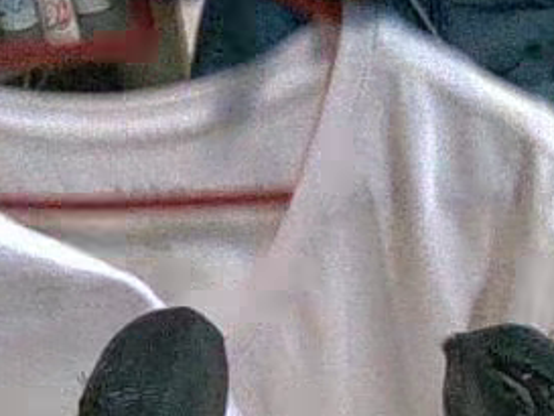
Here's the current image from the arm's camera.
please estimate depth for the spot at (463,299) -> 12.3 in
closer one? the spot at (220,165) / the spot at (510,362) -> the spot at (510,362)
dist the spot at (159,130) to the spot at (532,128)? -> 5.2 in
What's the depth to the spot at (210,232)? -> 12.9 in
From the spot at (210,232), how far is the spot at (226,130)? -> 1.7 in
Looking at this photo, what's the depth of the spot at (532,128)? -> 11.1 in
